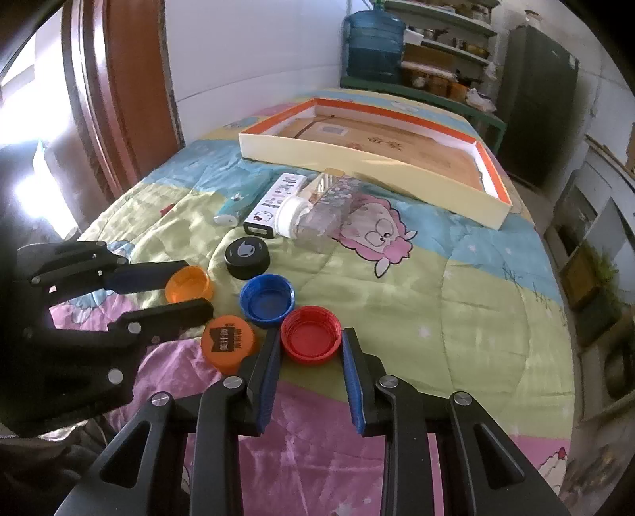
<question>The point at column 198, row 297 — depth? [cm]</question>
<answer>around 13.0 cm</answer>
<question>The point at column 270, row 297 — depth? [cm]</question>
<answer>around 14.1 cm</answer>
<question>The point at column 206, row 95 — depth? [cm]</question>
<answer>around 29.4 cm</answer>
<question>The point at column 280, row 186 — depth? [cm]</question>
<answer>around 20.3 cm</answer>
